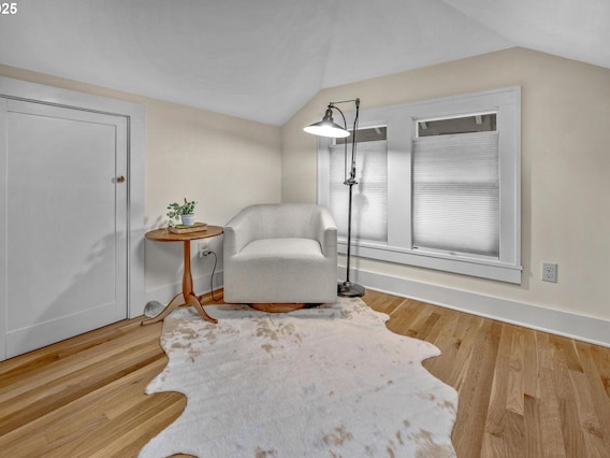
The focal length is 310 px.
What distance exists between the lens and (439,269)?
8.70 feet

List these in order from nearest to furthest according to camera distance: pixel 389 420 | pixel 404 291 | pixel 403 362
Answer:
pixel 389 420 < pixel 403 362 < pixel 404 291

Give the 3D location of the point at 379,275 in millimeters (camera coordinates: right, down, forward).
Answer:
(729, 453, 3012)

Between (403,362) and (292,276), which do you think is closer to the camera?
(403,362)

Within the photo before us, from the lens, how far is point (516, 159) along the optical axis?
2.24 meters

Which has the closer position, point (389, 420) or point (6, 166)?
point (389, 420)

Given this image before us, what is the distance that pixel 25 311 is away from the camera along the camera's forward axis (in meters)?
1.97

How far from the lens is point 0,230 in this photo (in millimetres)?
1847

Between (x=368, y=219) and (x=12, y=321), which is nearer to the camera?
(x=12, y=321)

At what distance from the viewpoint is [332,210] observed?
3.38 m

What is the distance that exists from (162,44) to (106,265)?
5.22 feet

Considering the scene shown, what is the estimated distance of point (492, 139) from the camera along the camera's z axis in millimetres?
2367

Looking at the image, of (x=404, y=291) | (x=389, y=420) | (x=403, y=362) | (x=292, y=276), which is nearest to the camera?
(x=389, y=420)

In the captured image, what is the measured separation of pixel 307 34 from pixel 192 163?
145cm

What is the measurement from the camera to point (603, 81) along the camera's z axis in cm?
193

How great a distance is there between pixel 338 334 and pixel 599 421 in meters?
1.30

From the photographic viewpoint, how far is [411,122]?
2.74m

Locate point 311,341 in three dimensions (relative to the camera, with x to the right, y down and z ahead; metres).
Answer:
(0.05, 0.72, 2.01)

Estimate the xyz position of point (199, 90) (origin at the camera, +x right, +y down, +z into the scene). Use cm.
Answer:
(-88, -115, 262)

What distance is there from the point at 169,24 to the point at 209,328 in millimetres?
1992

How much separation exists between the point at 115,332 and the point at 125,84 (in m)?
1.77

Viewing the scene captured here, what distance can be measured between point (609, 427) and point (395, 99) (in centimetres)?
258

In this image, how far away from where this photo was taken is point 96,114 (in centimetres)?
219
